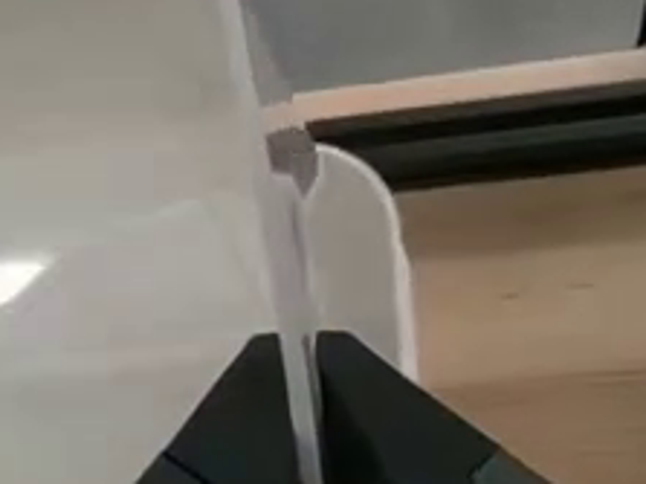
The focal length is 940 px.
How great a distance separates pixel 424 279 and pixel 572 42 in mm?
1193

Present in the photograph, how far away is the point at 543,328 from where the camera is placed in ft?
0.961

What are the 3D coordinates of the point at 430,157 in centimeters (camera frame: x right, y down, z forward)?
(3.3, -2.7, 31.1)

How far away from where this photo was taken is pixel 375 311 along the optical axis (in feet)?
0.655

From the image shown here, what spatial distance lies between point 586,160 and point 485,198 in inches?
1.30

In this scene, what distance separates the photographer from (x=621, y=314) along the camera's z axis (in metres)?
0.292

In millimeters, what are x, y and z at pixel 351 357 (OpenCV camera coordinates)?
(3, 12, 101)

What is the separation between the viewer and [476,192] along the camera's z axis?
0.314 metres

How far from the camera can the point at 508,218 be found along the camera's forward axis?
0.309 metres

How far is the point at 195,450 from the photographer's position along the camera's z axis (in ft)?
0.248

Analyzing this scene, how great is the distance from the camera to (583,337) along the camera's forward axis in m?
0.290

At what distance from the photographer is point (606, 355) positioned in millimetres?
288

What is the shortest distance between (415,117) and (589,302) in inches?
3.12

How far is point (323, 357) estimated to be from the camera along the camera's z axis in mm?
100

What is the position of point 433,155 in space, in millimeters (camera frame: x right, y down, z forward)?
(34, -28, 311)
